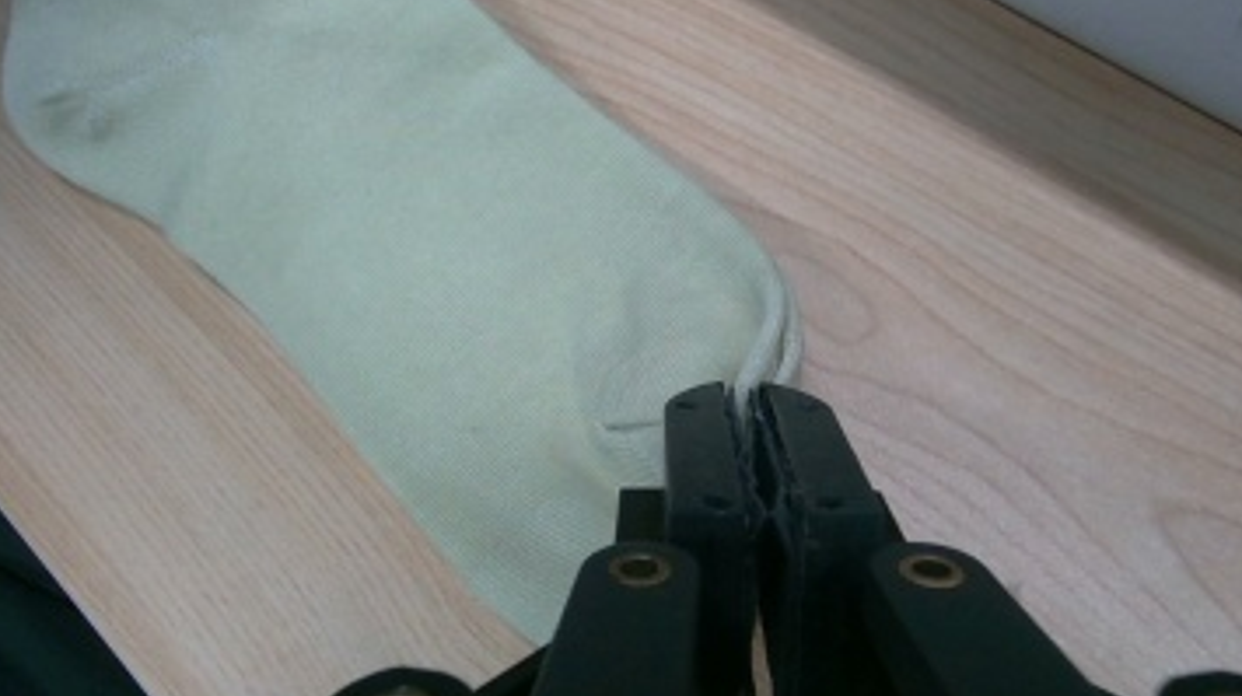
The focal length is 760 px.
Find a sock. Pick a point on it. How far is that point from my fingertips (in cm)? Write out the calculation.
Where the fingertips would meet: pixel (737, 442), depth: about 11.2 cm
Sock: pixel (502, 285), depth: about 13.3 cm
Forward = object depth - fingertip depth = 13.3 - 11.2 = 2.1 cm
Right of the fingertips: about -4.0 cm
Down from the fingertips: about -2.6 cm
Total distance = sqrt(forward^2 + right^2 + down^2) = sqrt(2.1^2 + (-4.0)^2 + (-2.6)^2) = 5.2 cm
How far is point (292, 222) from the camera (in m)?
0.153
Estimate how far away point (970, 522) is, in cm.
12.2
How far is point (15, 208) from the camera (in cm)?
17.3
